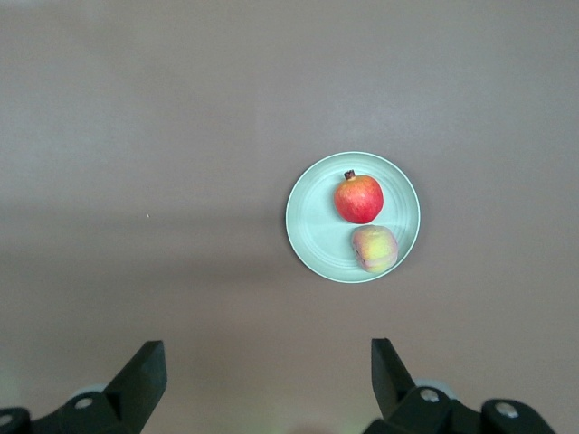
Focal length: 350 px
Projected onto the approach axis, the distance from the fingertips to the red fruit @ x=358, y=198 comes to 37.7 cm.
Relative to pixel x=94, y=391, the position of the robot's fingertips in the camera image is higher.
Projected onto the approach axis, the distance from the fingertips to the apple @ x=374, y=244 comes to 38.4 cm.
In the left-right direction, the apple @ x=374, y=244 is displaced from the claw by 14.5 cm to the right.
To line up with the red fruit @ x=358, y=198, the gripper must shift right.
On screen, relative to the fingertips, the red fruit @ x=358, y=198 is higher.
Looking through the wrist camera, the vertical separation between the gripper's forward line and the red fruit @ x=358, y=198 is 4.7 cm up.
